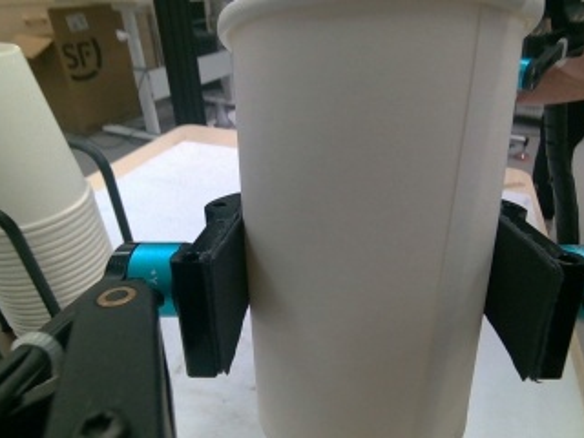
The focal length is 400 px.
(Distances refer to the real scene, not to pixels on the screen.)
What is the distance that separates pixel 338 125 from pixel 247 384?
0.790ft

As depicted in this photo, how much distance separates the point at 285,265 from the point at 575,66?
0.291 metres

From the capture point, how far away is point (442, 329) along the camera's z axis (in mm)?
73

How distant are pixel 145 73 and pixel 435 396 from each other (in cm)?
232.3

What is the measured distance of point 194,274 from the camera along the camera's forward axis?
0.238ft

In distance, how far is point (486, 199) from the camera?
69mm

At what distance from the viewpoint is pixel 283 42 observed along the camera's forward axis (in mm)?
64

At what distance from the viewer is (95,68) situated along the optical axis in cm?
233.0

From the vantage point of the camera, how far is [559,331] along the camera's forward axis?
67 millimetres

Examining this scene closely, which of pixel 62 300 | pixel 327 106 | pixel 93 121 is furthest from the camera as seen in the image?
pixel 93 121

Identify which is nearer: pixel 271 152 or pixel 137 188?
pixel 271 152

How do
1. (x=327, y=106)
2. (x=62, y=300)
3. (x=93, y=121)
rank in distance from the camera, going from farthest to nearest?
(x=93, y=121) → (x=62, y=300) → (x=327, y=106)

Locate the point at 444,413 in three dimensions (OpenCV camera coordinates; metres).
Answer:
(0.033, 0.042, 0.083)

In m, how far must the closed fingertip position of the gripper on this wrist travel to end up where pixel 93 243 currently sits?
0.226

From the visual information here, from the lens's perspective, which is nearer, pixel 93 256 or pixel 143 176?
pixel 93 256

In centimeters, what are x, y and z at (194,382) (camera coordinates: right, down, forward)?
(-6.4, 10.8, 26.8)

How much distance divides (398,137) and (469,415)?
0.243 meters

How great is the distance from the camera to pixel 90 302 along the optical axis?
0.216 feet

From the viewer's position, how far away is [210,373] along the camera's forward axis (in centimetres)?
7.7

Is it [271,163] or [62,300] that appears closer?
[271,163]

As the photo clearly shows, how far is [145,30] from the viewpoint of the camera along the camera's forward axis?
2.073 meters

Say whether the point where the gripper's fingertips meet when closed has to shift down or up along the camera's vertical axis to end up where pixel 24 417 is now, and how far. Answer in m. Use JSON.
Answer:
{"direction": "down", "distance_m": 0.020}

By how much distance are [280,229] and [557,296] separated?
0.165 ft

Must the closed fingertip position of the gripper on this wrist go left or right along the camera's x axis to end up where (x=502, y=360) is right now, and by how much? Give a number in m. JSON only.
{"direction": "right", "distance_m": 0.132}

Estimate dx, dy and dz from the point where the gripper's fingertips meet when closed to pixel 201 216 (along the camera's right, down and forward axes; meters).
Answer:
(-0.117, -0.010, 0.330)

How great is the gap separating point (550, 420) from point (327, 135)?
0.880 ft

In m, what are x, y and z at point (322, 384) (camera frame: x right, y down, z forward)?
(0.006, 0.033, 0.079)
